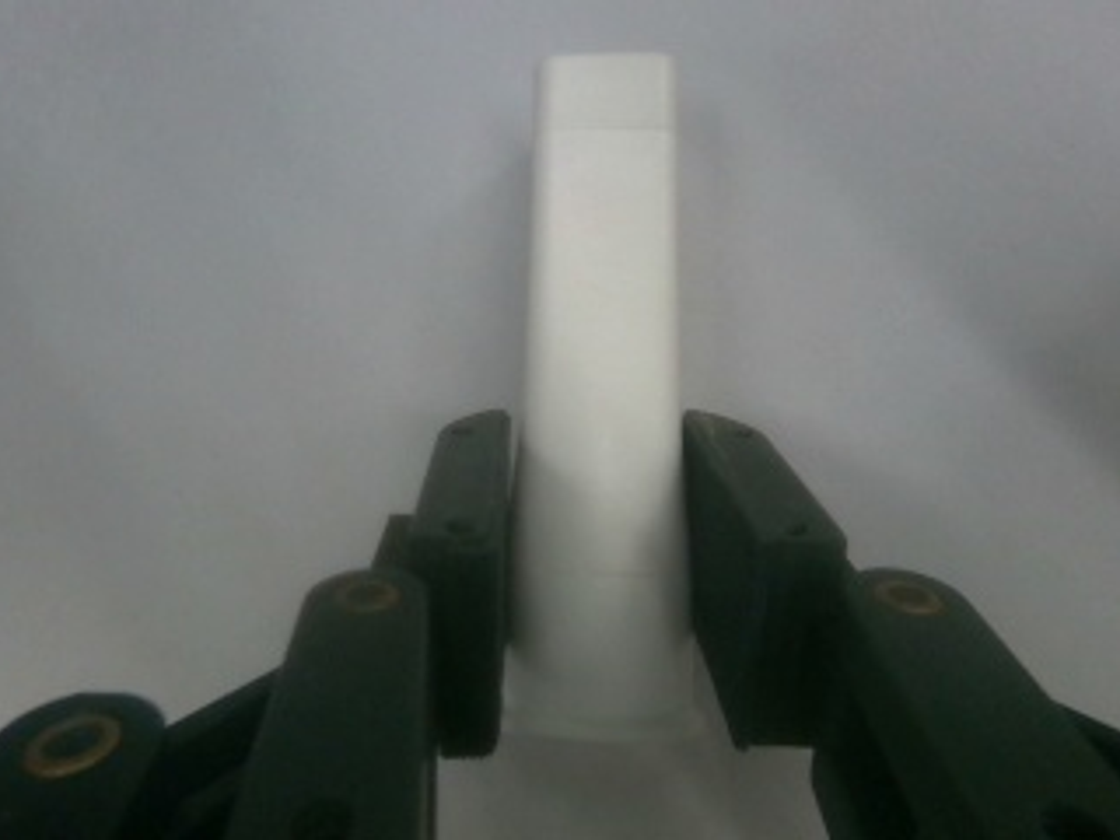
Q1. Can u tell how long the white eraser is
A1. 2.9 inches.

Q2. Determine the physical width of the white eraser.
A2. 0.6 inches.

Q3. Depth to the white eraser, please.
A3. 3.2 inches.

